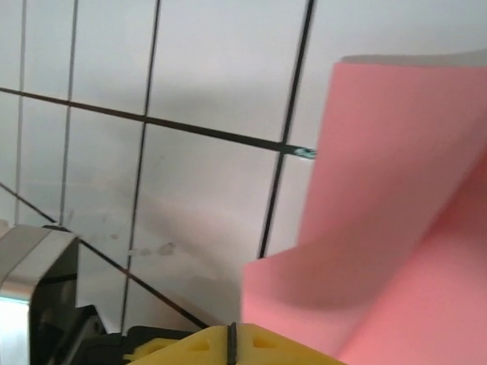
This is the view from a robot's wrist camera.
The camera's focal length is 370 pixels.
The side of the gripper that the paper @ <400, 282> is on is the right.
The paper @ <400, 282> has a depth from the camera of 129mm.
